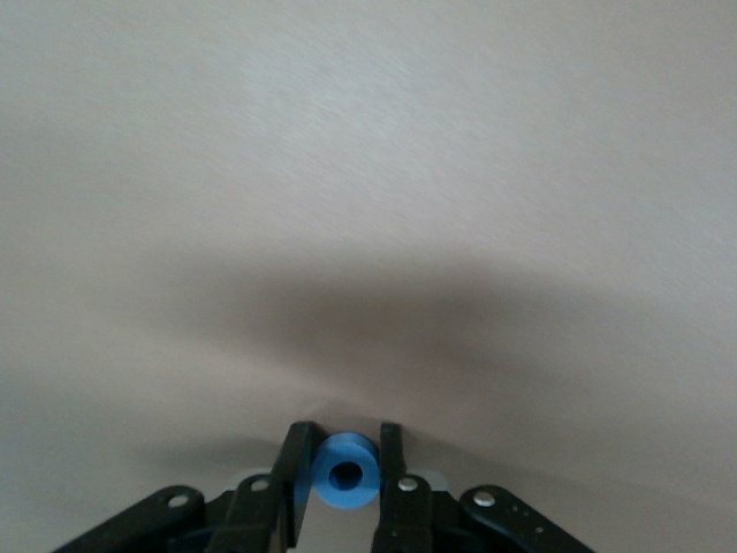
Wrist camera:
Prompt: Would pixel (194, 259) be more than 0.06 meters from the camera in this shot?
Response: Yes.

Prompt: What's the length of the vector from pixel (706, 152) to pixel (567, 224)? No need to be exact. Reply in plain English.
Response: Roughly 0.05 meters.

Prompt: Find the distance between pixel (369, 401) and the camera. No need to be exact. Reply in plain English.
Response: 0.16 meters.

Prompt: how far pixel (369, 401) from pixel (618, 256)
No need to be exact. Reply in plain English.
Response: approx 0.10 meters

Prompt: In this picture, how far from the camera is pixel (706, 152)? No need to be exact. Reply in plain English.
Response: Pixel (706, 152) sits about 0.14 meters away.

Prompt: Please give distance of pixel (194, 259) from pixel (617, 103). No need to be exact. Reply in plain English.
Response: That's roughly 0.15 meters.

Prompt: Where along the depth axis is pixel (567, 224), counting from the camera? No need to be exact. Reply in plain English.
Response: Estimated at 0.14 meters.

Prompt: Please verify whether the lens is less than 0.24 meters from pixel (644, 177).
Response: Yes.

